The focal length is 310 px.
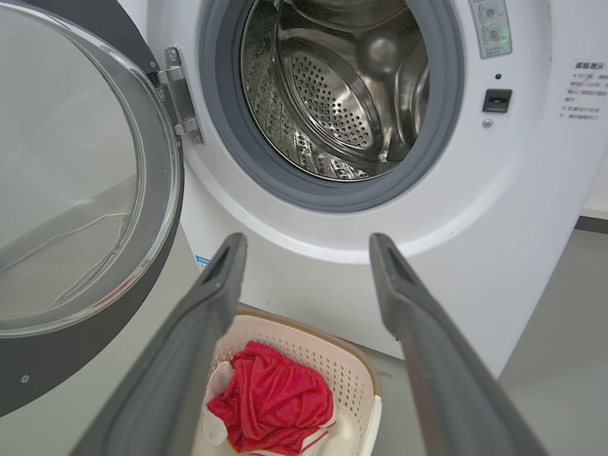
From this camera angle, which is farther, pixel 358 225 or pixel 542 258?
pixel 358 225

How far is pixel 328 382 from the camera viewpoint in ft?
1.76

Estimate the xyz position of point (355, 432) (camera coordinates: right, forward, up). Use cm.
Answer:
(8.2, 49.7, -32.6)

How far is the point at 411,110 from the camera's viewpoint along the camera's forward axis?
70.6cm

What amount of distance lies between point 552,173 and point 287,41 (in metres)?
0.66

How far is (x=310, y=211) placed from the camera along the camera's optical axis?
0.49 m

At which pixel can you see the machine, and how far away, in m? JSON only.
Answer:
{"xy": [519, 190], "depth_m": 0.322}

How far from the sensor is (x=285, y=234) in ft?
1.77

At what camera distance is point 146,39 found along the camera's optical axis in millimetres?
425

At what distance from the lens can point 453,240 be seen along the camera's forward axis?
1.273 feet

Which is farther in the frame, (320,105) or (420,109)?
(320,105)

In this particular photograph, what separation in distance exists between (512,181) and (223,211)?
1.410 feet

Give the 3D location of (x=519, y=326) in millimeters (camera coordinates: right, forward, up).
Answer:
(292, 422, -134)

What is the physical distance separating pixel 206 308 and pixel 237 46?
46.8cm

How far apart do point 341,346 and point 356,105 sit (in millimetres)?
551

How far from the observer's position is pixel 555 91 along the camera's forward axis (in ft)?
0.86

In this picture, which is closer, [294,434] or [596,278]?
[294,434]

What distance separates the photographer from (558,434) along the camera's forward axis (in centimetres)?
48.1
